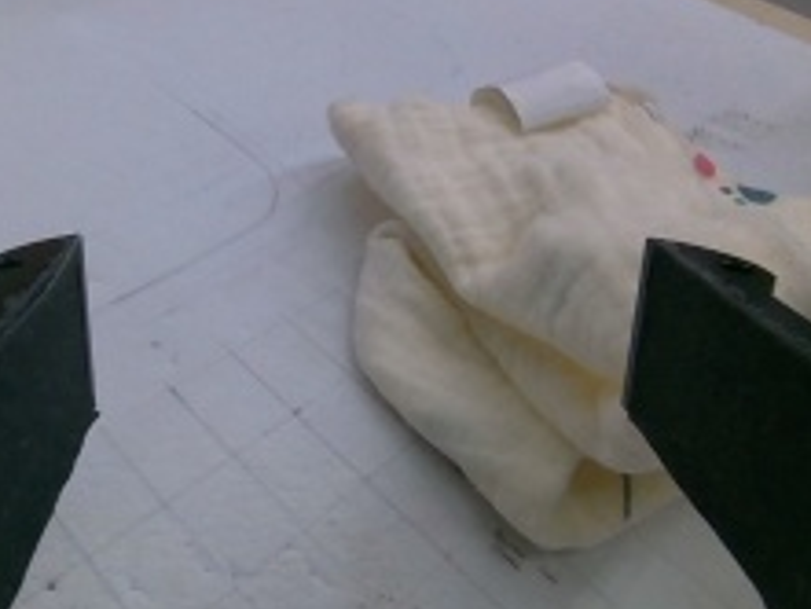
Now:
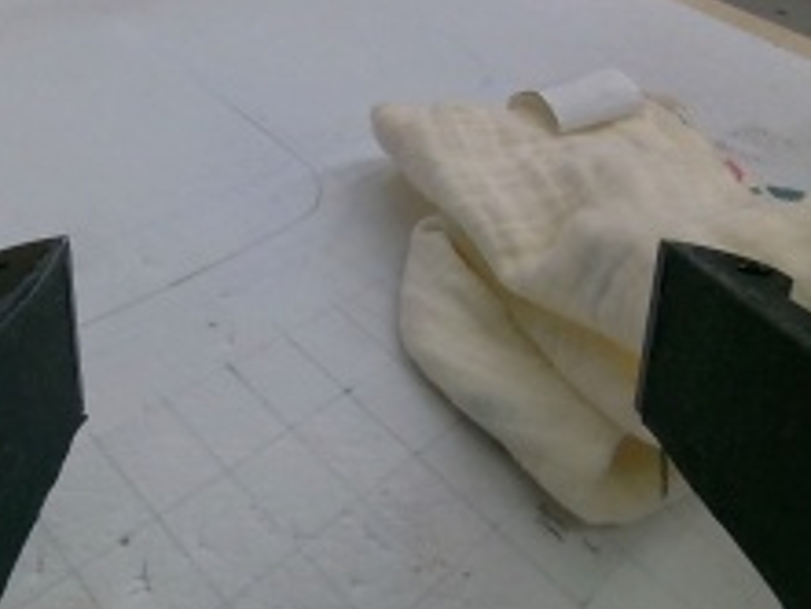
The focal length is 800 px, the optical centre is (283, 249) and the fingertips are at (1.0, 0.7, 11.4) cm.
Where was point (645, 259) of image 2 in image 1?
[605, 269]
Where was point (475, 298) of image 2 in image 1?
[431, 310]
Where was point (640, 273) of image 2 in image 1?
[598, 286]
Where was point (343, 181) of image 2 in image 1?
[300, 183]
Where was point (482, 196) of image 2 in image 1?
[439, 200]
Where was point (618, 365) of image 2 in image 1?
[576, 381]
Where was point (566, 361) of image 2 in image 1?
[525, 376]
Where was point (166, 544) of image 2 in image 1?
[96, 588]
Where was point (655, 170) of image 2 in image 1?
[617, 174]
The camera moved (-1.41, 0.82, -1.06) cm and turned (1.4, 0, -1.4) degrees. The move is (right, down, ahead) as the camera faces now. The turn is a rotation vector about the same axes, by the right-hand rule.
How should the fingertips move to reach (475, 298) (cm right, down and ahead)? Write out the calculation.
In image 1: (431, 310)
Lens distortion: small
Corrected for the turn = (431, 310) rotated by (-1.4, 0, 1.4) degrees = (430, 333)
Shift in x = 430 − 475 = -45 px
Pixels from centre = 430 − 283 = 147 px
Depth = (focal length × move right − pixels from centre × move ahead) / shift = (800 × (-1.41) − 147 × (-1.06)) / (-45) = (-1128 − (-155.82)) / (-45) = -972.18 / (-45) = 21.6 cm
Right of the camera = (x − centre x) × depth / focal length = (475 − 283) × 21.6 / 800 = 5.2 cm
Down from the camera = (y − centre y) × depth / focal length = (298 − 249) × 21.6 / 800 = 1.3 cm
Offset = (right, down, depth) − fingertips = (5.2, 1.3, 21.6) − (1.0, 0.7, 11.4) = (4.2, 0.6, 10.2) cm
Would closing now pinch that exact spot? no
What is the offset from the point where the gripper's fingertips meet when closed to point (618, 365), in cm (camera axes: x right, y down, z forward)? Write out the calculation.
In image 1: (576, 381)
Lens distortion: small
Corrected for the turn = (576, 381) rotated by (-1.4, 0, 1.4) degrees = (574, 408)
Shift in x = 574 − 618 = -44 px
Pixels from centre = 574 − 283 = 291 px
Depth = (focal length × move right − pixels from centre × move ahead) / shift = (800 × (-1.41) − 291 × (-1.06)) / (-44) = (-1128 − (-308.46)) / (-44) = -819.54 / (-44) = 18.6 cm
Right of the camera = (x − centre x) × depth / focal length = (618 − 283) × 18.6 / 800 = 7.8 cm
Down from the camera = (y − centre y) × depth / focal length = (365 − 249) × 18.6 / 800 = 2.7 cm
Offset = (right, down, depth) − fingertips = (7.8, 2.7, 18.6) − (1.0, 0.7, 11.4) = (6.8, 2.0, 7.2) cm
Would closing now pinch that exact spot? no
